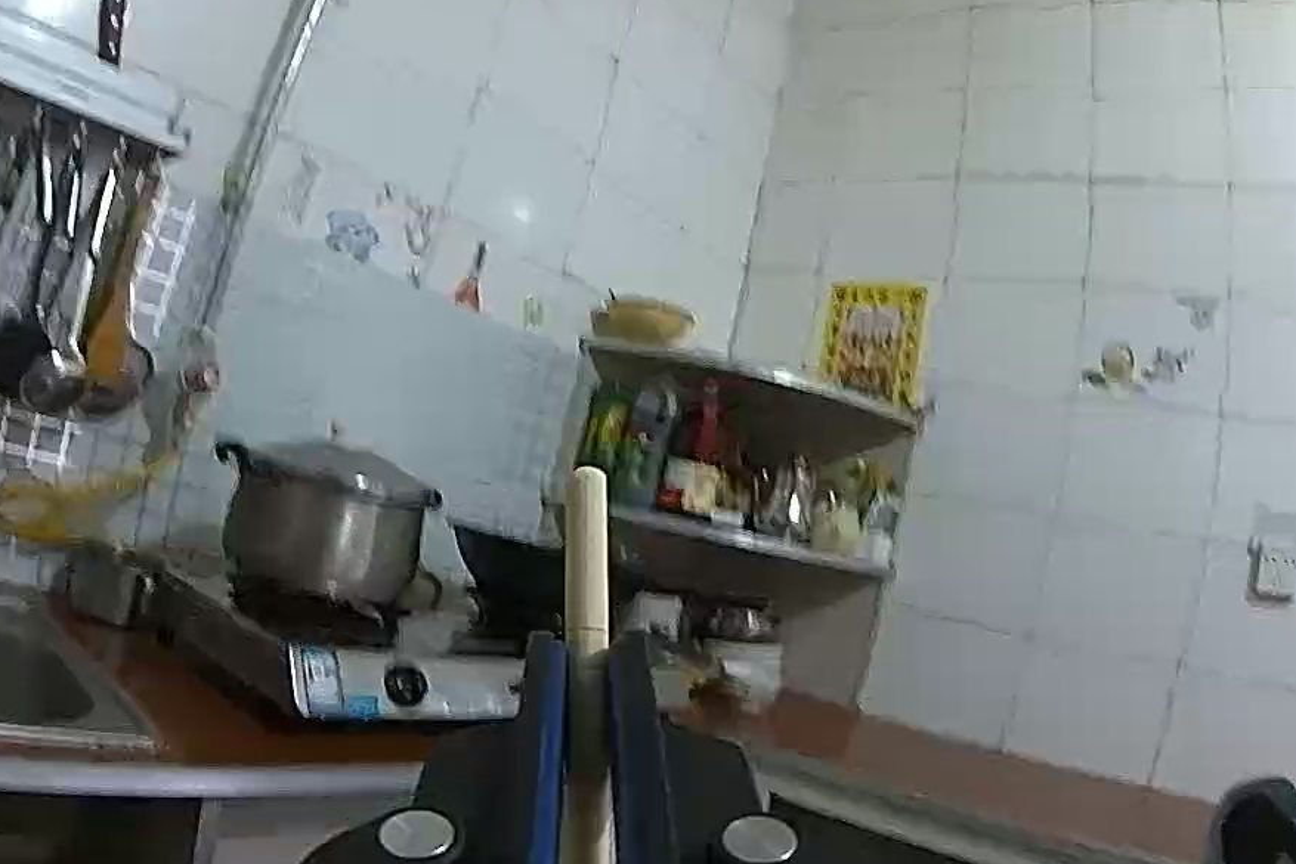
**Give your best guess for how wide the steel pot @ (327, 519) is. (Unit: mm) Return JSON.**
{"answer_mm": 234}

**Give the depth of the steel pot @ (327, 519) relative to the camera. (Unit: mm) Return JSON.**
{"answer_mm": 1020}

